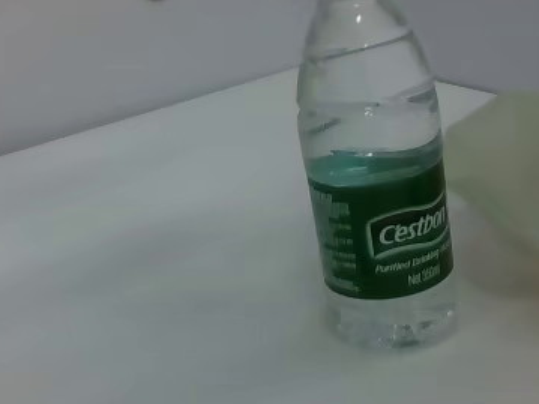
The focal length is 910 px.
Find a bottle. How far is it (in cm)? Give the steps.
Location: (370, 120)
Edge pixels: (302, 147), (441, 129)
Apparent size = √((441 − 302)² + (147 − 129)²) = 140 px
Physical size ≈ 5.9 cm
Distance from the camera = focal length × physical size / apparent size = 910 × 5.9 / 140 = 38.4 cm
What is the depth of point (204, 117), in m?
0.840
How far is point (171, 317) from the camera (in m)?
0.491
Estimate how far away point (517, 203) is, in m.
0.508
